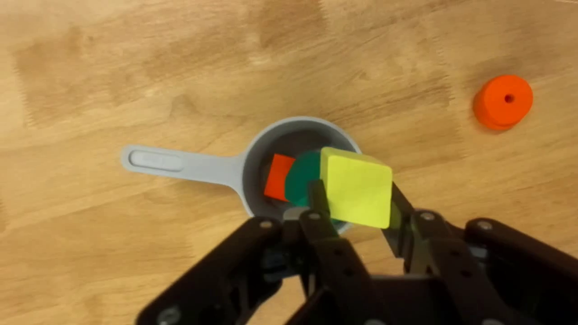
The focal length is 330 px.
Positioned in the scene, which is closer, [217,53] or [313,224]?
[313,224]

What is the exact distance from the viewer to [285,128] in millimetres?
243

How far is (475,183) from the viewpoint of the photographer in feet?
0.894

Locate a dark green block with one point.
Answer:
(301, 178)

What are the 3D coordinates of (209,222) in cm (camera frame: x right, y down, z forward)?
(-7.0, 5.1, 28.6)

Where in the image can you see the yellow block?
(359, 187)

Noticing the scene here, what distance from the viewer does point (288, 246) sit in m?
0.118

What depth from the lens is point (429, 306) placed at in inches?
3.36

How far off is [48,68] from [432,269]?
33.7cm

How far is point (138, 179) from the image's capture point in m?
0.288

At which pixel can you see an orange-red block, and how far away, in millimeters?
(279,176), 243 millimeters

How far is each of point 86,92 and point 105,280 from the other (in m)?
0.166

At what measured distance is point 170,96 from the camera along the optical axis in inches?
11.16

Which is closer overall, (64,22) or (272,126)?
(272,126)

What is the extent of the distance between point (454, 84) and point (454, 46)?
3.1 centimetres

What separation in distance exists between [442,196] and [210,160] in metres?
0.189

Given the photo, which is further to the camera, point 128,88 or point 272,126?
point 128,88

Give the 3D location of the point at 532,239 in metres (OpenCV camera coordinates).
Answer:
(0.082, 0.026, 0.113)

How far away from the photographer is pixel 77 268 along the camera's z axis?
0.968 ft

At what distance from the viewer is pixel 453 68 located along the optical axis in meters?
0.269
